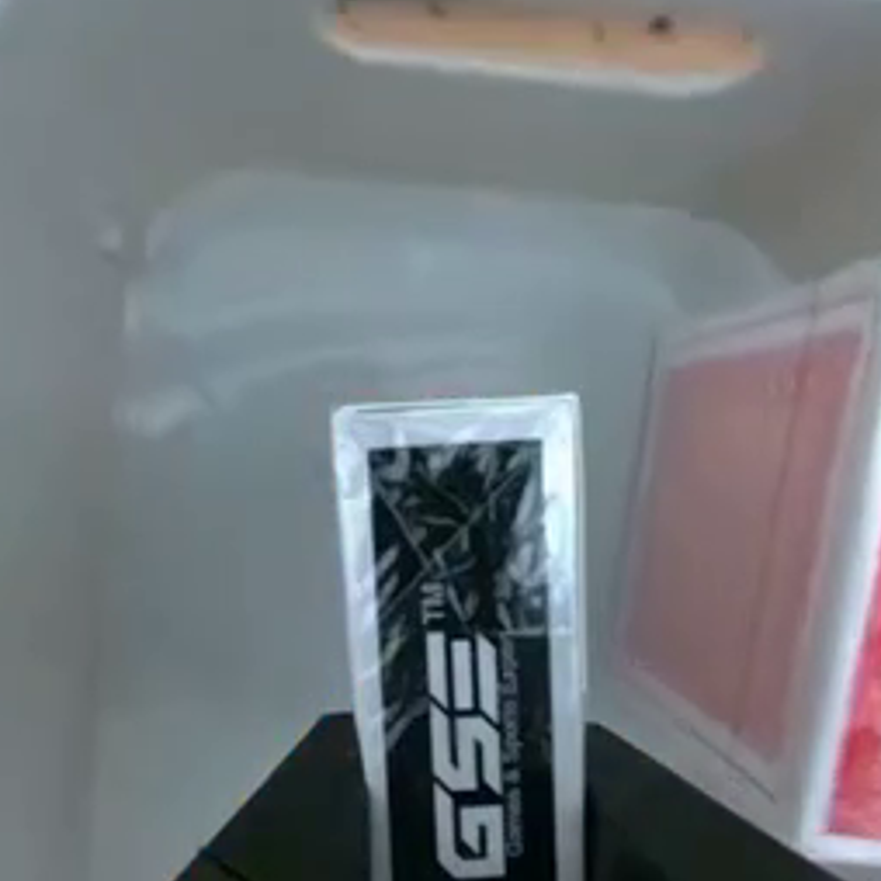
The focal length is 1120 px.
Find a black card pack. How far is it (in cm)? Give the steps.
Location: (452, 469)
Endpoints: (373, 796), (581, 792)
Size in pixels = √((581 − 373)² + (796 − 792)²) = 208 px
Real size ≈ 1.6 cm
Depth = focal length × real size ÷ size in pixels = 1120 × 1.6 ÷ 208 = 8.6 cm
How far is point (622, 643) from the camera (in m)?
0.204
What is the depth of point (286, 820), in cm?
8.1
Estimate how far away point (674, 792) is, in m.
0.087
